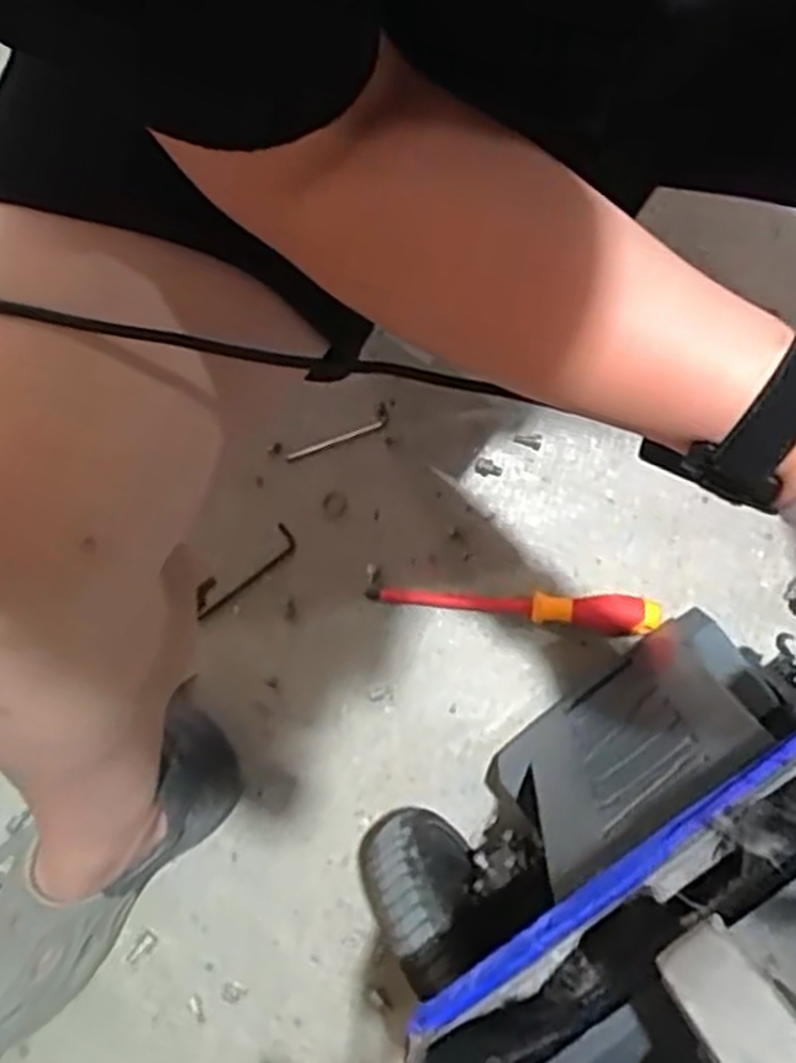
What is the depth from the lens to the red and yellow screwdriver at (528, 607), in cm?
82.6
